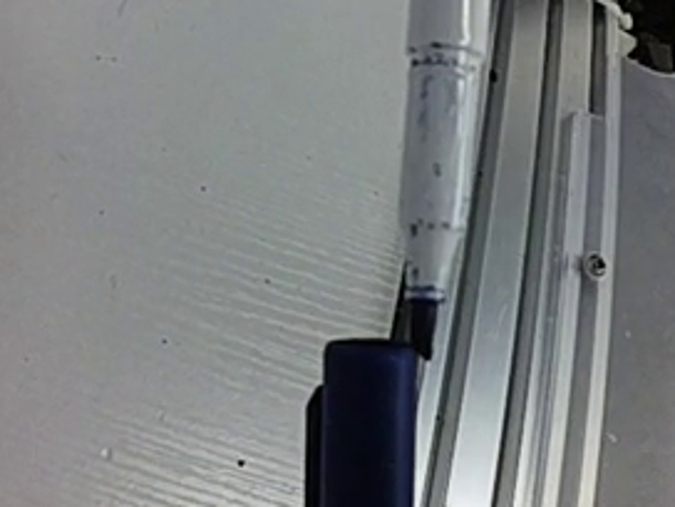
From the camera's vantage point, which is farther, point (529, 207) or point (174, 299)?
point (529, 207)

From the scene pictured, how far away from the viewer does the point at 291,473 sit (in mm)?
302

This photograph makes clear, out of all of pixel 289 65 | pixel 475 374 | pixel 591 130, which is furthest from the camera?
pixel 591 130

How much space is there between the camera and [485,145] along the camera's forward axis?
378 millimetres

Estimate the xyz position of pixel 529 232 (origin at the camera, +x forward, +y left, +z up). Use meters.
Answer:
(0.369, -0.085, 0.009)

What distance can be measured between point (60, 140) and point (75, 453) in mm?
117

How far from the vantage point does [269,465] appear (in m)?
0.299

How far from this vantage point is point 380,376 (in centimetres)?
9.3

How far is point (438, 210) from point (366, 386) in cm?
2.1

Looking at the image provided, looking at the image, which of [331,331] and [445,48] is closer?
[445,48]

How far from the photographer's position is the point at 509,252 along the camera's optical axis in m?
0.361

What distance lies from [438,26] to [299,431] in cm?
23.4

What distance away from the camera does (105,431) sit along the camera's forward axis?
280 millimetres

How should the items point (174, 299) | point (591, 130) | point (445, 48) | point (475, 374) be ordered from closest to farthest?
1. point (445, 48)
2. point (174, 299)
3. point (475, 374)
4. point (591, 130)

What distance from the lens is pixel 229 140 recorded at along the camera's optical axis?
13.28 inches

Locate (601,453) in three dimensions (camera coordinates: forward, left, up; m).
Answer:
(0.343, -0.111, -0.087)

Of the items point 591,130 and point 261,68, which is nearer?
point 261,68

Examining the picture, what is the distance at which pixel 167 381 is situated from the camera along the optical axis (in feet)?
0.968

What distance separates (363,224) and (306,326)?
0.172 feet

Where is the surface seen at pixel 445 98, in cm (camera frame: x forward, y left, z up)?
(9.4, -1.2, 1.7)

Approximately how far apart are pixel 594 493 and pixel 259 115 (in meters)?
0.211

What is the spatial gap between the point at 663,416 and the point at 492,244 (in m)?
0.115

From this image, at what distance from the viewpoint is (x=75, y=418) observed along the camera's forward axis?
27.7 cm
